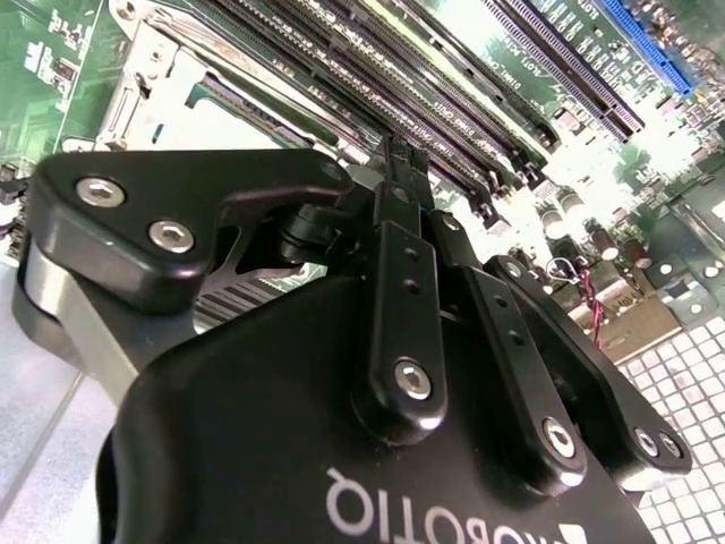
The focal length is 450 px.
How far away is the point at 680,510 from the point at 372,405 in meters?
0.138

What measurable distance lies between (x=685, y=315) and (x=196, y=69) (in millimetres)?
191

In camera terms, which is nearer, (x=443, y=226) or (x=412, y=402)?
(x=412, y=402)

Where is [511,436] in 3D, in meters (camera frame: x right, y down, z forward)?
(0.026, 0.028, 0.076)

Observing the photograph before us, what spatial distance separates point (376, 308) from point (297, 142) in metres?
0.092

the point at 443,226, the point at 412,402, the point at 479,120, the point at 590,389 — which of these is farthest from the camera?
the point at 479,120

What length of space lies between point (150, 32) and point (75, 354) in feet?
0.318

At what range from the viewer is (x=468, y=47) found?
0.135 meters

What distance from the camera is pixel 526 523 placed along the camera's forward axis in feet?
0.223

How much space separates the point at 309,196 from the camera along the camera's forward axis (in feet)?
0.361

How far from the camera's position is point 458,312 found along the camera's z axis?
0.347 feet

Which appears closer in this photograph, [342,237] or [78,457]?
[342,237]

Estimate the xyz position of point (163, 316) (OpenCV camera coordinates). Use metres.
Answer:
(-0.034, 0.008, 0.077)

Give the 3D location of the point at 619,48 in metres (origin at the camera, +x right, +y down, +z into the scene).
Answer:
(0.079, -0.068, 0.136)

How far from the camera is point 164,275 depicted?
0.071 meters

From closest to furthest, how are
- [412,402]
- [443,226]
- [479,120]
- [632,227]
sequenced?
[412,402]
[443,226]
[479,120]
[632,227]

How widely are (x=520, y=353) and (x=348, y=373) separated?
3.7 centimetres

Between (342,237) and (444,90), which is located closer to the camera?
(342,237)

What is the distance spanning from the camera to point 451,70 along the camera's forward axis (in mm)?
140

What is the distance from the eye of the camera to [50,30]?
0.441 feet

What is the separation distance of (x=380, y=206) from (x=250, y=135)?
0.059m

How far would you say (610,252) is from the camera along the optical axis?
172 mm

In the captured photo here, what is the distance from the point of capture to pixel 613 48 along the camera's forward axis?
13.6 cm
